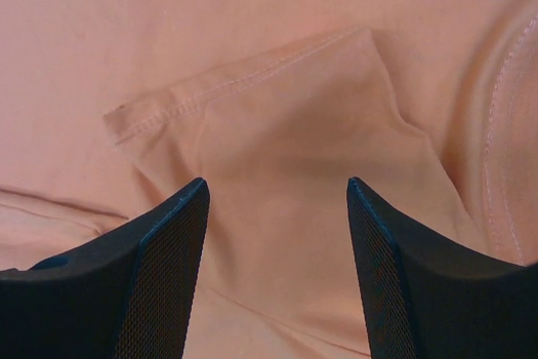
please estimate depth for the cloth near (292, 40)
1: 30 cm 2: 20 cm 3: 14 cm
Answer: 2: 20 cm
